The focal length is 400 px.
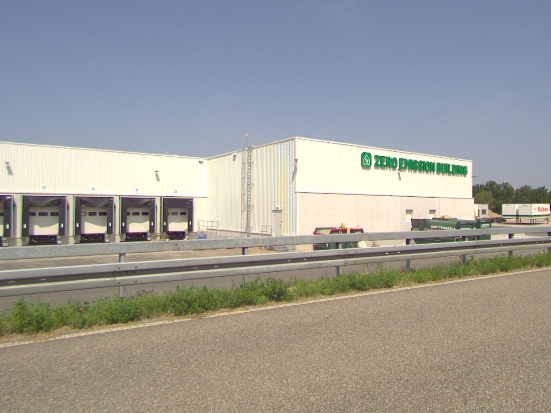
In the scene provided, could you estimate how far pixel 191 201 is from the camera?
138 ft

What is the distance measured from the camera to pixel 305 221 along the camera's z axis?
3126 cm

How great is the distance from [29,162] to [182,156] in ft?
45.7

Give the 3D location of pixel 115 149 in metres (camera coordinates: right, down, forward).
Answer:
(-15.45, -5.28, 38.50)

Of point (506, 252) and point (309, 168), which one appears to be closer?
point (506, 252)

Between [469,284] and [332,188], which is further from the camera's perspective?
[332,188]

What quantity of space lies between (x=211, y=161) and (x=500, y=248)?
35.5 meters

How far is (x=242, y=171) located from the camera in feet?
122

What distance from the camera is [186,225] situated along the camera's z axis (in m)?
42.3

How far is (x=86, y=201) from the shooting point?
36560mm

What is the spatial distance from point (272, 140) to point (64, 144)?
62.6 ft

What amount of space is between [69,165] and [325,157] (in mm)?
23102

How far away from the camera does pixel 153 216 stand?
39.9 m

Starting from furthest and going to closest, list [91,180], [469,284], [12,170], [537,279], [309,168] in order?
[91,180] > [12,170] > [309,168] > [537,279] > [469,284]

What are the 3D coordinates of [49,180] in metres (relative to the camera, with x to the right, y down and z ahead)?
(-20.00, -2.25, 35.30)

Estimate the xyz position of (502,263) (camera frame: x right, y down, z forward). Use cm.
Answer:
(516, 123, 914)

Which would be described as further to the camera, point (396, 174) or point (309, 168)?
point (396, 174)

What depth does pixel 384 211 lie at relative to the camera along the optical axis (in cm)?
3654

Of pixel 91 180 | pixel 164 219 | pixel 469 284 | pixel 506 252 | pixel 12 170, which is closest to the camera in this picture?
pixel 469 284

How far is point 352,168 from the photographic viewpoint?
34.4m

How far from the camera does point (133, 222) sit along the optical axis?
39735 millimetres

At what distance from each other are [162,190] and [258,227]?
486 inches

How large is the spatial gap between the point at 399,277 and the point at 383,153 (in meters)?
30.6
